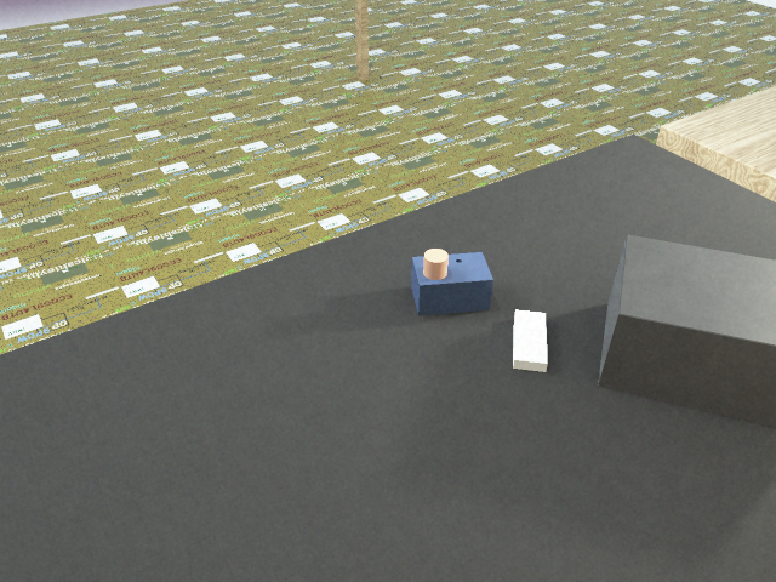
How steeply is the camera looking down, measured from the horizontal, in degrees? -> 39°
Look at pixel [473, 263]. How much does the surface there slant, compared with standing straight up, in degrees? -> 90°
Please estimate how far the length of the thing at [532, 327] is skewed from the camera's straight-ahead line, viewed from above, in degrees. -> 9°
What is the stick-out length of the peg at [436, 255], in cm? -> 2 centimetres
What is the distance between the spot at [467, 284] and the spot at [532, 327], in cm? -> 7 centimetres
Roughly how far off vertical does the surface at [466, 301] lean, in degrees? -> 0°
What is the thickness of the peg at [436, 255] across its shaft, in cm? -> 2 centimetres
